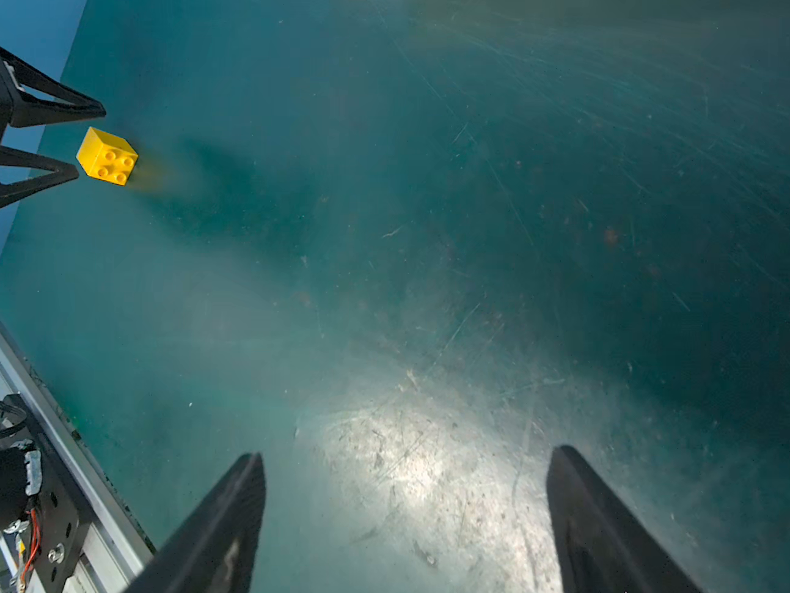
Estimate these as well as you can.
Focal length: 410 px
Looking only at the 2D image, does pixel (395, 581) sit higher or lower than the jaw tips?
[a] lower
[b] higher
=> [a]
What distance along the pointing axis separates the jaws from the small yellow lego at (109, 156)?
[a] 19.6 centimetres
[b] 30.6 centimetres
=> [b]
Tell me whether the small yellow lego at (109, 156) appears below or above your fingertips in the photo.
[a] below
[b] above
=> [b]
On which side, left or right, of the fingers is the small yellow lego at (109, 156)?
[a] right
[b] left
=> [b]
